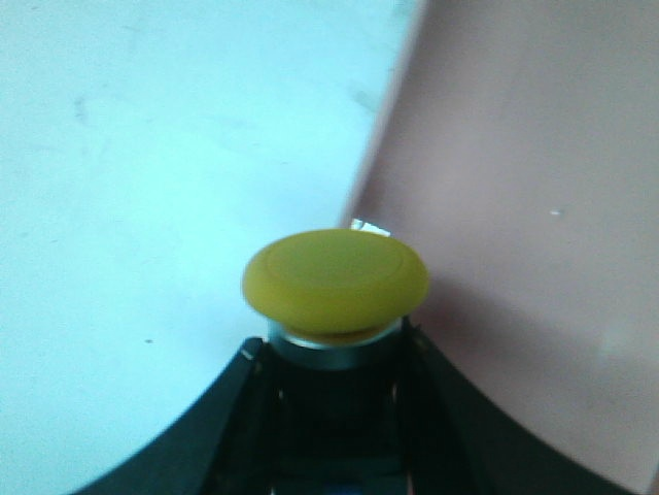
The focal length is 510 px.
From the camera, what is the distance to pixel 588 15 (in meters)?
0.283

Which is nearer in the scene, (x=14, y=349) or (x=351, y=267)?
(x=351, y=267)

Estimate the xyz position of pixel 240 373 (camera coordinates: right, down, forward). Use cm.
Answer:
(-1.6, 2.5, 9.3)

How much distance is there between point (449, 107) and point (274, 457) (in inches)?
9.00

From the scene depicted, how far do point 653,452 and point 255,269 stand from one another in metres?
0.304

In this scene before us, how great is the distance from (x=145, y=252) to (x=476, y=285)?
0.617ft

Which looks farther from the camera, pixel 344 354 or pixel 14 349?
pixel 14 349

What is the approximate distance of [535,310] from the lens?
0.291 meters

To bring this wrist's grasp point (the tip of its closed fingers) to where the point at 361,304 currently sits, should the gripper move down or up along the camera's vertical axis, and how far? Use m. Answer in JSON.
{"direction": "up", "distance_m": 0.019}

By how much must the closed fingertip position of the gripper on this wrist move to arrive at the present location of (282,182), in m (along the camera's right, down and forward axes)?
(-0.028, -0.062, 0.170)

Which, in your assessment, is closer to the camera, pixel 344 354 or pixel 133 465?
pixel 133 465

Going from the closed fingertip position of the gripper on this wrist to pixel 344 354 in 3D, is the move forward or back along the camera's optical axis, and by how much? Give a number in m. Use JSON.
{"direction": "back", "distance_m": 0.019}

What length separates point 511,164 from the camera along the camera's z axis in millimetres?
286

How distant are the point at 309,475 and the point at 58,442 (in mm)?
250

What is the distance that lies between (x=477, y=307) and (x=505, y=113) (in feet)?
0.361

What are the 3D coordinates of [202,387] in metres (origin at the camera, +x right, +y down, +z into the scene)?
(-0.071, 0.087, 0.292)

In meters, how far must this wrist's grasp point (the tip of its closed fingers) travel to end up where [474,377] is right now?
0.200

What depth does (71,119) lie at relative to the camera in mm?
282

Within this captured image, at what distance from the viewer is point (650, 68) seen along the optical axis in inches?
11.23

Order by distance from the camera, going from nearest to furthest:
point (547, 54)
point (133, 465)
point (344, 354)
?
1. point (133, 465)
2. point (344, 354)
3. point (547, 54)

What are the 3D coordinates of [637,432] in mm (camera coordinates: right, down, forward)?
(180, 114, 295)

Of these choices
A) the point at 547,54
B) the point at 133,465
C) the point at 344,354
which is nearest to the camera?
the point at 133,465

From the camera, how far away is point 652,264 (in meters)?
0.290

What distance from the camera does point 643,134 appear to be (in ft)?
0.942

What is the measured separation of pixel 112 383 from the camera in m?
0.290

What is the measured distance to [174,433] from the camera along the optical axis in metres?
0.076

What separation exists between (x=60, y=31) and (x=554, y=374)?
336mm
